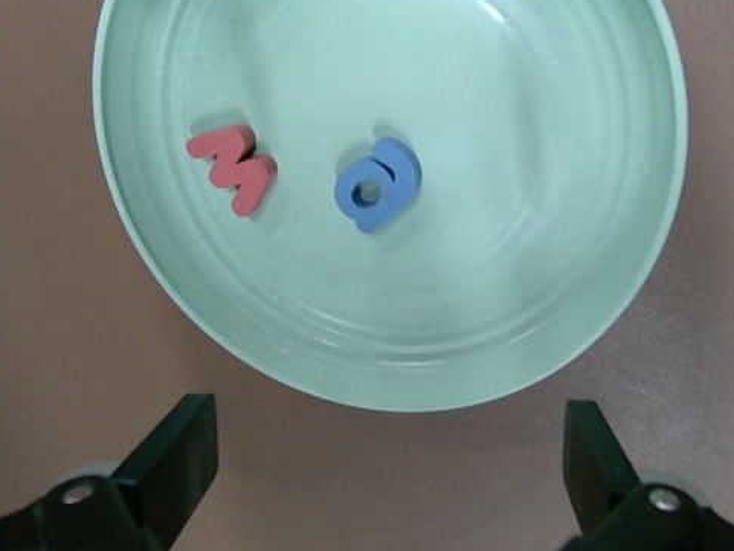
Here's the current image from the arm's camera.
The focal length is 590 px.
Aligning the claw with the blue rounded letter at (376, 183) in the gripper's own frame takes 9 mm to the left and 65 mm up.
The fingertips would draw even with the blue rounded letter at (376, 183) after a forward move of 59 mm.
